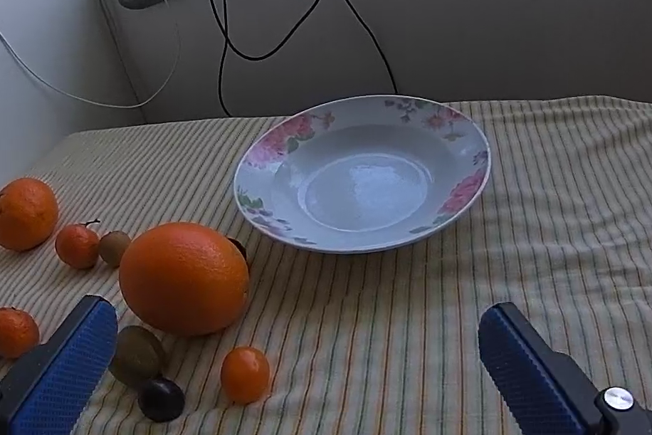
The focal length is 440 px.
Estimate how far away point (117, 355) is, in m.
0.209
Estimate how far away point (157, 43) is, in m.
0.634
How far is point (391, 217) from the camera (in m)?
0.281
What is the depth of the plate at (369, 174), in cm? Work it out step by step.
True span ≈ 17.3 cm
Edge pixels: (234, 189), (491, 159)
Span in the image = √((491 − 234)² + (189 − 159)²) = 259 px
Depth = focal length × true span ÷ span in the image = 440 × 17.3 ÷ 259 = 29.4 cm
